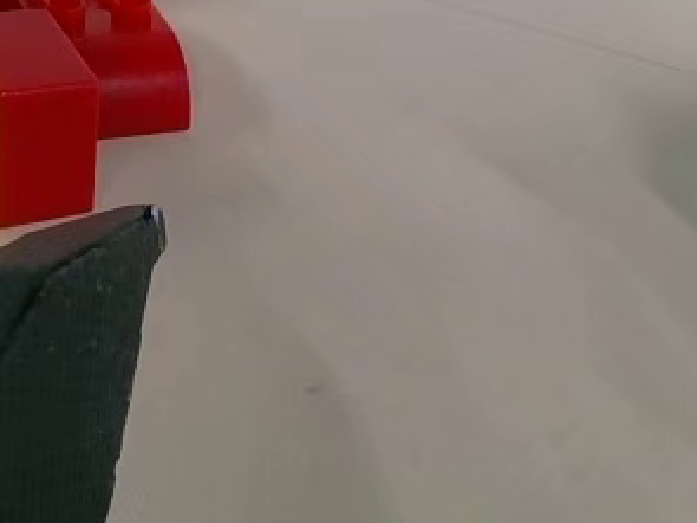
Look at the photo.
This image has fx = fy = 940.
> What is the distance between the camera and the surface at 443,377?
Approx. 18.6 centimeters.
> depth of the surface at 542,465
Approx. 17.4 centimeters.
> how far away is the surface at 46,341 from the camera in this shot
Approx. 7.7 centimeters.
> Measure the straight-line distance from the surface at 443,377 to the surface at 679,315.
Approx. 6.6 centimeters.
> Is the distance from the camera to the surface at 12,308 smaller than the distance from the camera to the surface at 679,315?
Yes.
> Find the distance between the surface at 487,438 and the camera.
Approx. 17.6 centimeters.
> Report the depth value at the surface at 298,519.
Approx. 15.5 centimeters.
